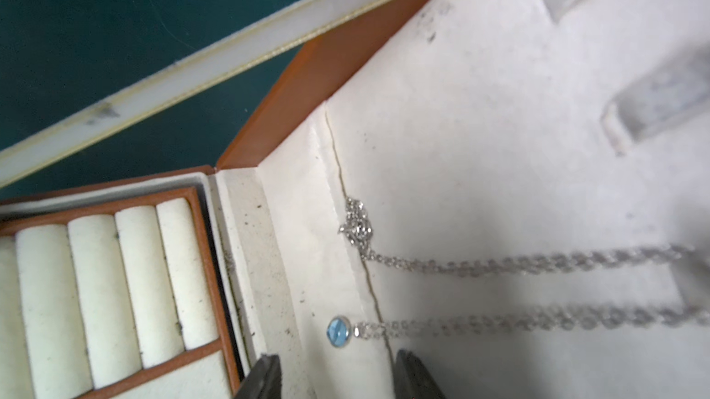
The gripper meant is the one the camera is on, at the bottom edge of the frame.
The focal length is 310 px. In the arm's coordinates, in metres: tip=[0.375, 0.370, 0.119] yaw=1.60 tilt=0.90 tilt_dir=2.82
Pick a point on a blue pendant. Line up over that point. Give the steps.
Blue pendant: pixel (338, 331)
Going straight down, the gripper lands at: (293, 358)
Offset right in the image ≈ 0.006 m
Offset up in the image ≈ 0.012 m
Image right, in the arm's axes = (cos(yaw), sin(yaw)) = (cos(1.60), sin(1.60)) = (-0.029, 1.000)
Image up, in the arm's axes = (-sin(yaw), cos(yaw)) = (-1.000, -0.029)
Move = offset right · image right + offset up · image up = 0.006 · (-0.029, 1.000) + 0.012 · (-1.000, -0.029) = (-0.012, 0.006) m
Goal = tip + move = (0.375, 0.370) + (-0.012, 0.006) = (0.363, 0.376) m
Length of the move = √((-0.012)² + 0.006²) = 0.013 m
Lined up already (within 0.02 m)? 0.013 < 0.02, so yes
